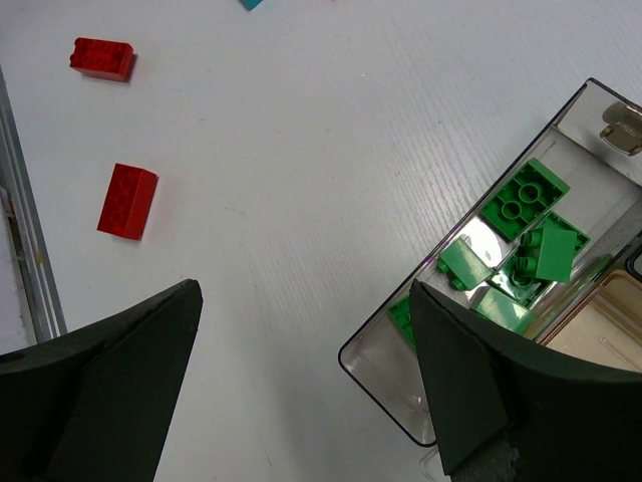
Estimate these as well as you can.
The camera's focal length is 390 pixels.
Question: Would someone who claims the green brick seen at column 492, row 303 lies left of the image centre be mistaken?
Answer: Yes.

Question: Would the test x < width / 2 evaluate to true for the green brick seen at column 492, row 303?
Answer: No.

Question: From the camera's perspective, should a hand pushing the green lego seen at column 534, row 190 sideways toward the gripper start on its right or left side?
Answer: Right.

